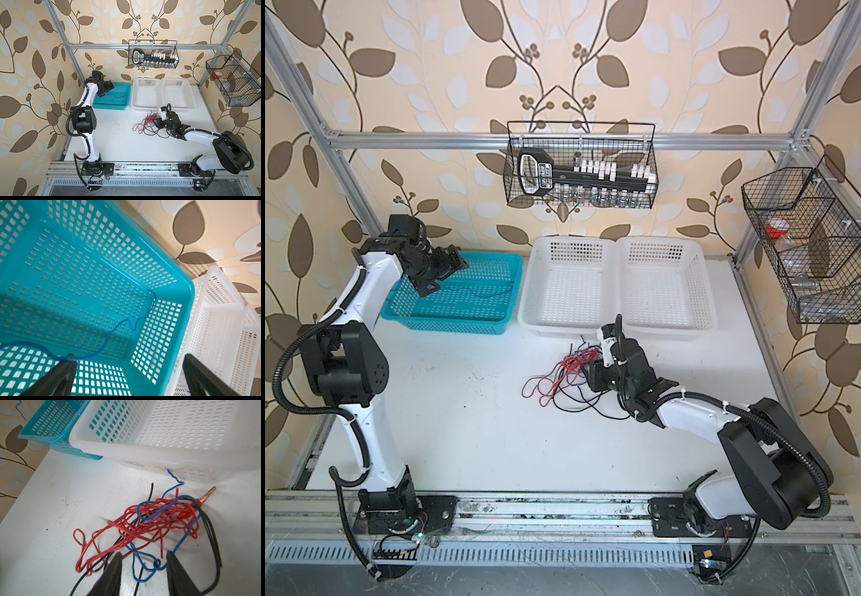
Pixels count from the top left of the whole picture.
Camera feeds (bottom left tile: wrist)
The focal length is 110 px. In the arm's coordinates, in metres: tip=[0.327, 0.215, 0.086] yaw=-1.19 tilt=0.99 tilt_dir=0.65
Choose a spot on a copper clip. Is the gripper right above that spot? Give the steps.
Copper clip: pixel (207, 495)
Spot straight below the gripper: (162, 556)
Error right in the image ≈ 0.074 m
Error up in the image ≈ 0.071 m
Image right, in the arm's axes = (cos(yaw), sin(yaw)) = (cos(-1.19), sin(-1.19)) = (0.372, -0.928)
Image up, in the arm's axes = (-sin(yaw), cos(yaw)) = (0.928, 0.372)
Move = error right * image right + error up * image up = 0.074 * (0.372, -0.928) + 0.071 * (0.928, 0.372) = (0.093, -0.042) m
New position = tip + move = (0.327, 0.215) + (0.093, -0.042) = (0.420, 0.173) m
Length of the move = sqrt(0.093^2 + (-0.042)^2) = 0.102 m
Lined up (within 0.02 m)? 0.102 >= 0.02, so no
